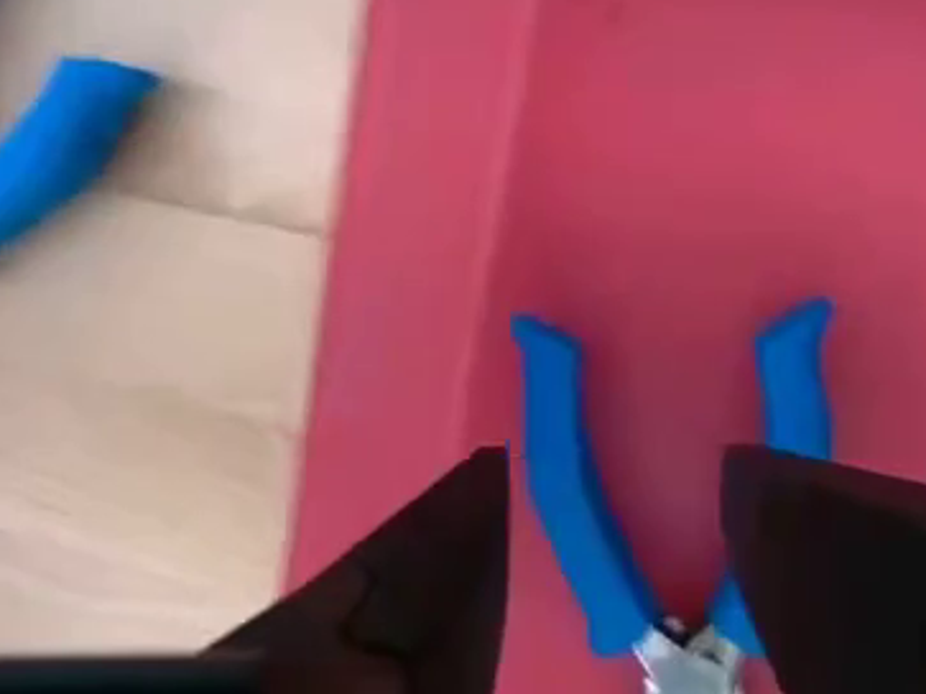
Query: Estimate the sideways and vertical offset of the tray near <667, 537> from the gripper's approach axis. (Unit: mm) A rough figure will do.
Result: 17 millimetres right / 52 millimetres down
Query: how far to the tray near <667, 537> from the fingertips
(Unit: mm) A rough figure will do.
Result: 86 millimetres
